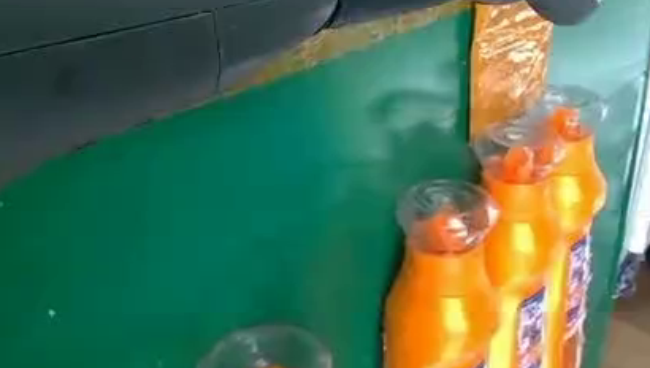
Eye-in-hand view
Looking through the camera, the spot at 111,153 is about 27 cm away.
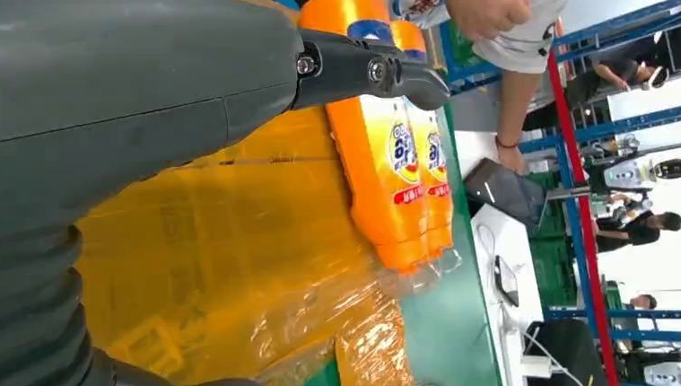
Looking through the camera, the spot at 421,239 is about 38 cm away.
